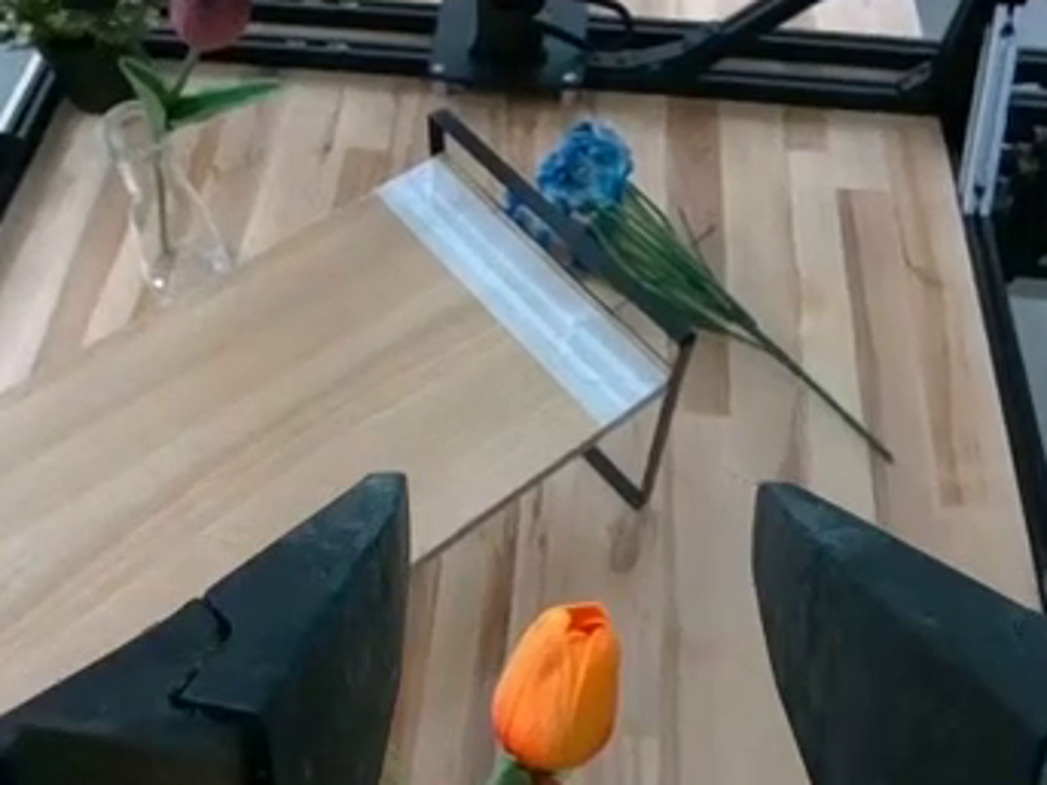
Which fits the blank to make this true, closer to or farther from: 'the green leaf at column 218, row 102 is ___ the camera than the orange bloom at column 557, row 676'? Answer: farther from
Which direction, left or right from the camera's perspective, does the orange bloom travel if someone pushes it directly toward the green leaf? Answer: left
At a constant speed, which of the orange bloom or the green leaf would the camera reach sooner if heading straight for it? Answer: the orange bloom
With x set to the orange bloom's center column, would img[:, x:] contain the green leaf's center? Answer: no
